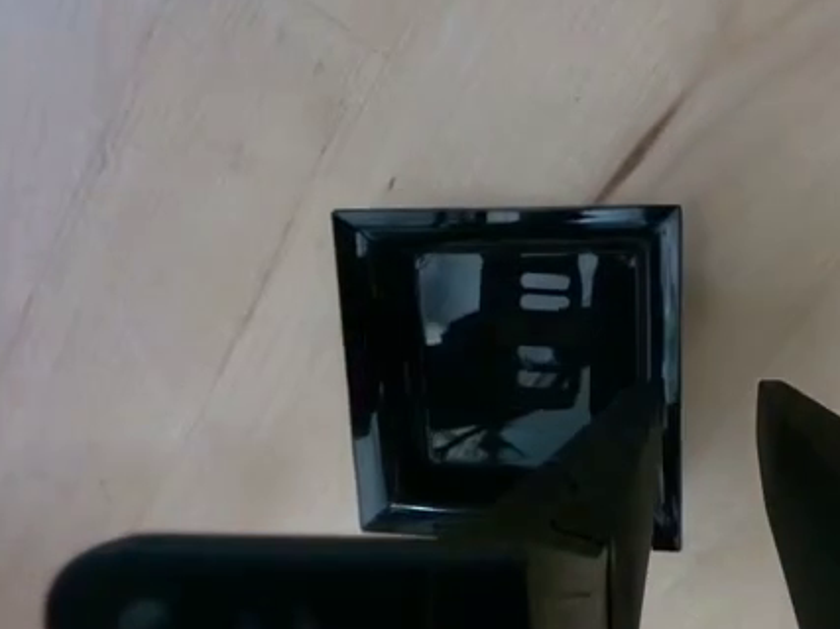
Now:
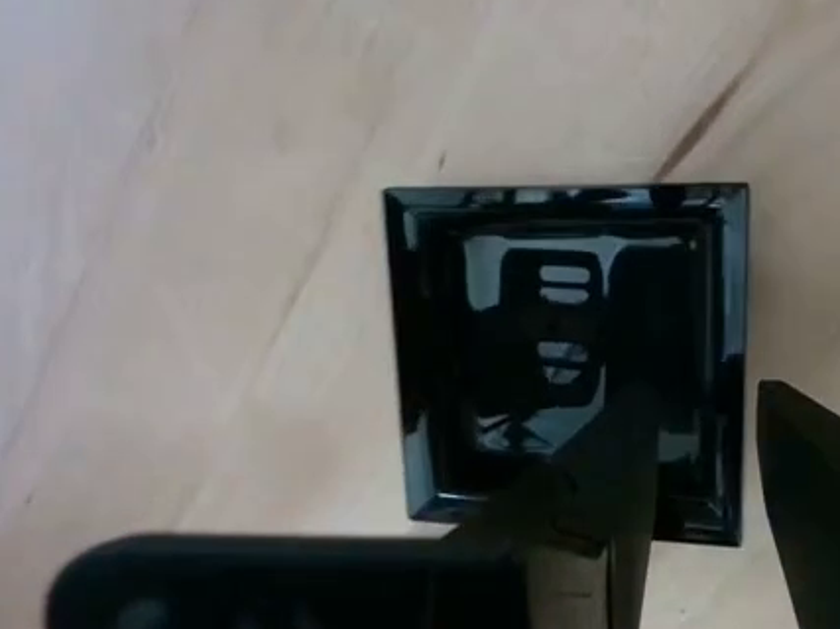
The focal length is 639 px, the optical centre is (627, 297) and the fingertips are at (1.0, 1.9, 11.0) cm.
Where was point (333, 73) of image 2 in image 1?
[285, 97]
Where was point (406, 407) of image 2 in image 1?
[354, 422]
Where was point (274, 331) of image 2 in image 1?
[228, 347]
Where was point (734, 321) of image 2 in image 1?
[672, 333]
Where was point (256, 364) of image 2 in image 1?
[210, 381]
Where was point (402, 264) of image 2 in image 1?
[352, 285]
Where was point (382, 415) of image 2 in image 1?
[333, 430]
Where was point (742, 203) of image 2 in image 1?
[676, 224]
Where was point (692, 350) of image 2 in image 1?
[633, 361]
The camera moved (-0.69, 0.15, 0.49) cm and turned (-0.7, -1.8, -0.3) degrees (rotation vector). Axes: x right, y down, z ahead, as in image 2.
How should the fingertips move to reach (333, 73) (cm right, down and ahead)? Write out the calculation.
Match in image 1: (285, 97)
Lens distortion: small
Without the rotation = (285, 97) rotated by (0.7, 1.8, 0.3) degrees = (310, 90)
Shift in x = 310 - 333 = -23 px
Pixels from centre = 310 - 627 = -317 px
Depth = (focal length * move right - pixels from centre * move ahead) / shift = (639 * (-0.69) - (-317) * 0.49) / (-23) = (-440.91 - (-155.33)) / (-23) = -285.58 / (-23) = 12.4 cm
Right of the camera = (x - centre x) * depth / focal length = (333 - 627) * 12.4 / 639 = -5.7 cm
Down from the camera = (y - centre y) * depth / focal length = (73 - 297) * 12.4 / 639 = -4.3 cm
Offset = (right, down, depth) - fingertips = (-5.7, -4.3, 12.4) - (1.0, 1.9, 11.0) = (-6.7, -6.2, 1.4) cm
Between the fingers? no
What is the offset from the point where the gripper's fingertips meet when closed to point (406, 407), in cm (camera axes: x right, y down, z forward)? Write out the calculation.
Match in image 1: (354, 422)
Lens distortion: small
Without the rotation = (354, 422) rotated by (0.7, 1.8, 0.3) degrees = (377, 411)
Shift in x = 377 - 406 = -29 px
Pixels from centre = 377 - 627 = -250 px
Depth = (focal length * move right - pixels from centre * move ahead) / shift = (639 * (-0.69) - (-250) * 0.49) / (-29) = (-440.91 - (-122.5)) / (-29) = -318.41 / (-29) = 11.0 cm
Right of the camera = (x - centre x) * depth / focal length = (406 - 627) * 11.0 / 639 = -3.8 cm
Down from the camera = (y - centre y) * depth / focal length = (407 - 297) * 11.0 / 639 = 1.9 cm
Offset = (right, down, depth) - fingertips = (-3.8, 1.9, 11.0) - (1.0, 1.9, 11.0) = (-4.8, 0.0, 0.0) cm
Between the fingers? maybe
